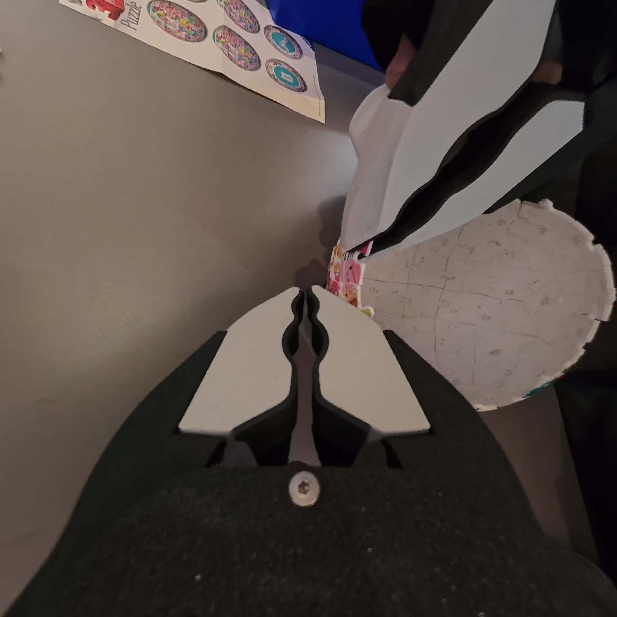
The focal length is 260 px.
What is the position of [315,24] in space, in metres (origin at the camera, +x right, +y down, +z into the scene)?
(0.008, -0.329, 0.300)

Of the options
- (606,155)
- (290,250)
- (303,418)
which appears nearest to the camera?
(303,418)

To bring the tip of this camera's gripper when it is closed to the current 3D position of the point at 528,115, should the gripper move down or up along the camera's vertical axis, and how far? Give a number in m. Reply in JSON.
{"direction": "up", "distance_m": 0.054}

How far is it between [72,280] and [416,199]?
0.170 metres

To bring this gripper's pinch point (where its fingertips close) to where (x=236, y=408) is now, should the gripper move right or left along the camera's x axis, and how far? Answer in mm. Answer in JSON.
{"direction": "left", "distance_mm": 18}

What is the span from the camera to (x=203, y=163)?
0.621 ft

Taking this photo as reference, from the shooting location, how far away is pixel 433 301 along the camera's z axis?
0.609 feet

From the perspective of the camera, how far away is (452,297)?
0.177m

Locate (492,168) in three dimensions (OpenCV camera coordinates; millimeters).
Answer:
(69, -52, 96)

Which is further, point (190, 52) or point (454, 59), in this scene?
point (190, 52)

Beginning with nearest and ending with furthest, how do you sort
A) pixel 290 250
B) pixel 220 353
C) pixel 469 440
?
pixel 469 440, pixel 220 353, pixel 290 250

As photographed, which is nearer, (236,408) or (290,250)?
(236,408)

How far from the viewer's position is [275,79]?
0.850 ft

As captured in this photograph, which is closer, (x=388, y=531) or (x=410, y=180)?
(x=388, y=531)

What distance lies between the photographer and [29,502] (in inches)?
3.99

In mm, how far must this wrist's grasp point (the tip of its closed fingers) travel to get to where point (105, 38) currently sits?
237

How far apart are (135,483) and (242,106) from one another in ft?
0.899

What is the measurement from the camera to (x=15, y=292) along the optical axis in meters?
0.120

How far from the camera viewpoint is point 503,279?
0.156m

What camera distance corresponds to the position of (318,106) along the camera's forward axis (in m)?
0.276

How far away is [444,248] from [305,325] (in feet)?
0.367

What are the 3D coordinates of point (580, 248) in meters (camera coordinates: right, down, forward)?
(0.129, -0.029, 0.123)

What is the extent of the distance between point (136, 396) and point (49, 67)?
0.209 meters

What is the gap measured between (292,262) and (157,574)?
0.574ft

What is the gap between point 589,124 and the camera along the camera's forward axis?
3.72 inches

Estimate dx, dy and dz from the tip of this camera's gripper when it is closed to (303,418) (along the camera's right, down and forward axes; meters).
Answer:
(-0.002, 0.079, 0.019)

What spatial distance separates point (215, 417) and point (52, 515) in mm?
102
